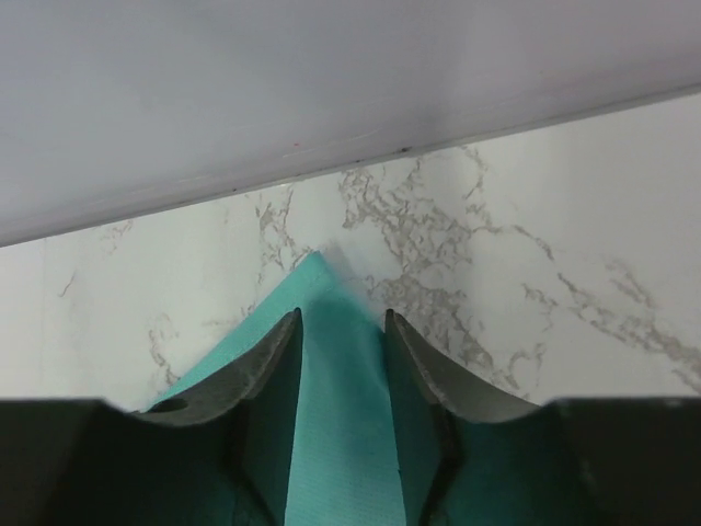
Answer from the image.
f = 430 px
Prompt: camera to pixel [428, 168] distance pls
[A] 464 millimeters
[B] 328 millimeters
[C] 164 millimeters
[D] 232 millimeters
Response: C

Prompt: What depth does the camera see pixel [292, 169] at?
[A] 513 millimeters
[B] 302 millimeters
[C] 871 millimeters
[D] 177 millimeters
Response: D

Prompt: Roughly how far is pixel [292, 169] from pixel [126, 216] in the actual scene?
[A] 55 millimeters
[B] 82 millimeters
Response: B

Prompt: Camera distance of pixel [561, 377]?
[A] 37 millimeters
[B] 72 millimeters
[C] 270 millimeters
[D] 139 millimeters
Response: D

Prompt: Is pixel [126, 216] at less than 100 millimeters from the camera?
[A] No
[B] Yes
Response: A

